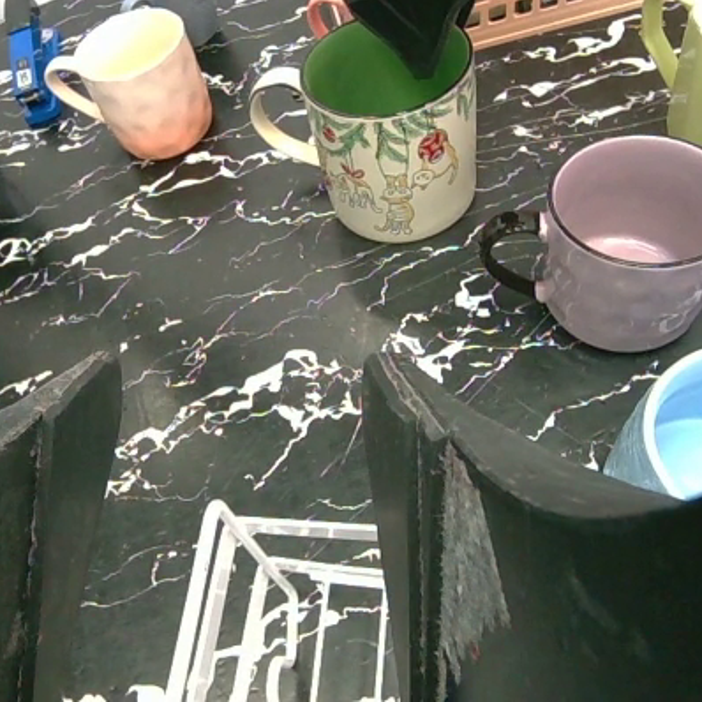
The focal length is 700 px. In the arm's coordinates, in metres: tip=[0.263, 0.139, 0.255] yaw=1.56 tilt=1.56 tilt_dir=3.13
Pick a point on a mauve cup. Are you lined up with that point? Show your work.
Mauve cup: pixel (641, 226)
Spot straight below the gripper: (364, 623)
Gap right in the picture ≈ 0.181 m
Gap up in the picture ≈ 0.187 m
Picture right, in the arm's axes = (cos(yaw), sin(yaw)) = (cos(1.56), sin(1.56)) = (0.011, 1.000)
Picture up, in the arm's axes = (-sin(yaw), cos(yaw)) = (-1.000, 0.011)
Move = gap right · picture right + gap up · picture up = 0.181 · (0.011, 1.000) + 0.187 · (-1.000, 0.011) = (-0.185, 0.183) m
Target = tip + move = (0.263, 0.139) + (-0.185, 0.183) = (0.078, 0.322) m
Length of the move = √((-0.185)² + 0.183²) = 0.260 m
Lined up (within 0.02 m)? 0.260 ≥ 0.02, so no
